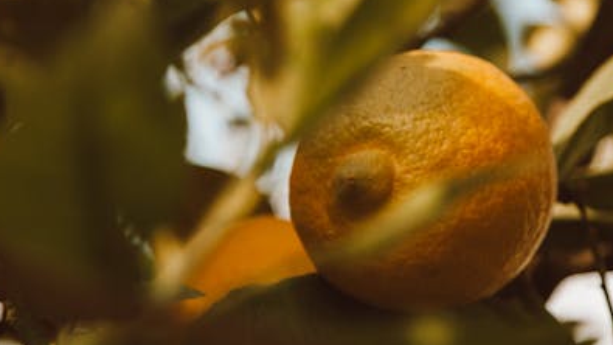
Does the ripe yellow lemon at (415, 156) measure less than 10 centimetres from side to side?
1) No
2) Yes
2) Yes
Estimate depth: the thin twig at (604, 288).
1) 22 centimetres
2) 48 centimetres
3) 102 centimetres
2) 48 centimetres
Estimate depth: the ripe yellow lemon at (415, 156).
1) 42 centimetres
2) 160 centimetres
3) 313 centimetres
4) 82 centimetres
1) 42 centimetres
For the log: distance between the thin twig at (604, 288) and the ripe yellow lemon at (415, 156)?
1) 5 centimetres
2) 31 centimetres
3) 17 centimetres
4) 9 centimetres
4) 9 centimetres
